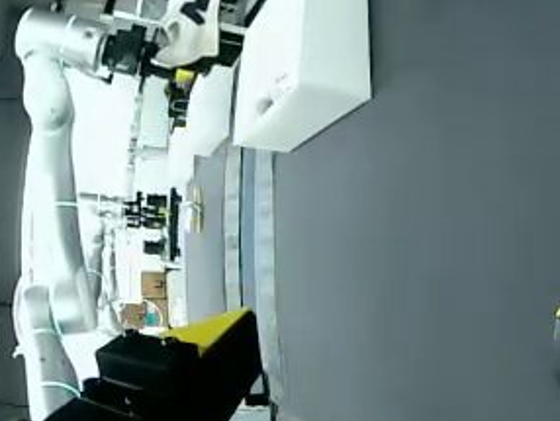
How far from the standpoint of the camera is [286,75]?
951 mm

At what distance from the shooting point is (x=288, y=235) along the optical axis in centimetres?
99.5

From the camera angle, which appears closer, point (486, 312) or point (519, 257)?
point (519, 257)

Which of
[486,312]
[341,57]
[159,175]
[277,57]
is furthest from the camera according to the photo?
[159,175]

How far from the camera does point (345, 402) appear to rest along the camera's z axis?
735 mm

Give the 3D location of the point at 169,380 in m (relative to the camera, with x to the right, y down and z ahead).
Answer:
(-0.024, 0.033, 0.075)

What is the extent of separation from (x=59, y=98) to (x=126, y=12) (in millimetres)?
4717

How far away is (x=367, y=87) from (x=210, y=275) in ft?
4.644

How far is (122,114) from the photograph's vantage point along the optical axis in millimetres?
4658

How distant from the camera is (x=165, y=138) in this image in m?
4.625

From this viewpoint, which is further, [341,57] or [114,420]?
[341,57]

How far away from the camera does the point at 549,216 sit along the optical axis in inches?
13.79

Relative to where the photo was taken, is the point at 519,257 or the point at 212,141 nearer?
the point at 519,257

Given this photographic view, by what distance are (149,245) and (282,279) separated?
3610 mm

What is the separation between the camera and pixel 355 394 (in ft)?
2.297

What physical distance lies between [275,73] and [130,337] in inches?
36.23

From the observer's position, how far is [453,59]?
19.25 inches

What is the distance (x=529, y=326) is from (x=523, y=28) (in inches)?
13.47

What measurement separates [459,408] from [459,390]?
0.088ft

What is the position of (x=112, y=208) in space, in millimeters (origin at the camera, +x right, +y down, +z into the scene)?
(-758, 8, 1738)

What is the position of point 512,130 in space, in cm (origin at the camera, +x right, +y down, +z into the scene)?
(25.4, -8.8, 39.6)

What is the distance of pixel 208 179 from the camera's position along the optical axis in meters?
2.024

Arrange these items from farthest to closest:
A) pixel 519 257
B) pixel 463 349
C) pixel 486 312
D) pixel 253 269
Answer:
pixel 253 269 → pixel 463 349 → pixel 486 312 → pixel 519 257
